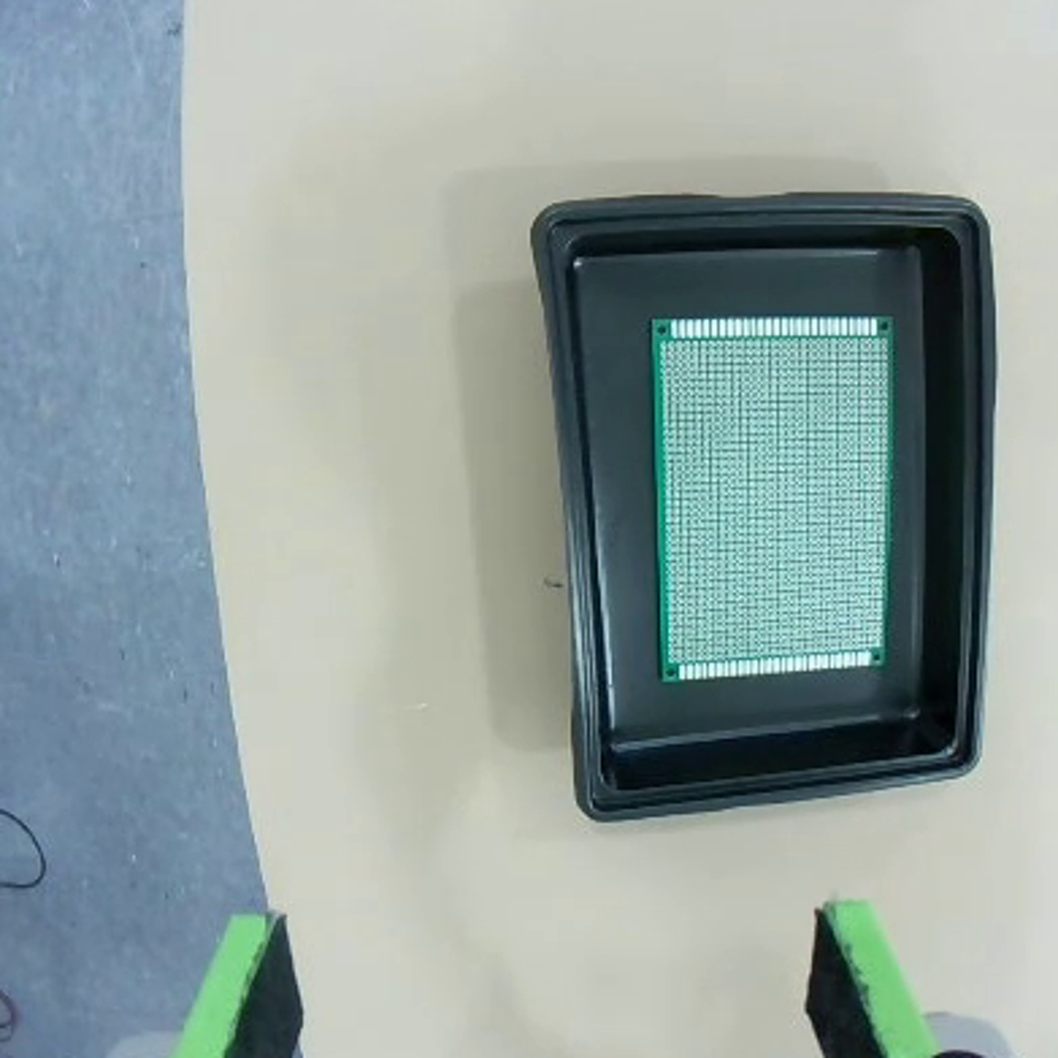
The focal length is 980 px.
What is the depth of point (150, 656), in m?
1.242
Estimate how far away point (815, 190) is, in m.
0.283
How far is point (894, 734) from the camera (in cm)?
32.8
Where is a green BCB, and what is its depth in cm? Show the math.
Pixel: (775, 499)
Edges: (772, 317), (772, 672)
Span in the image = 672 - 317 = 355 px
Actual span ≈ 11.9 cm
Depth = focal length · actual span / span in the image = 980 · 11.9 / 355 = 32.9 cm
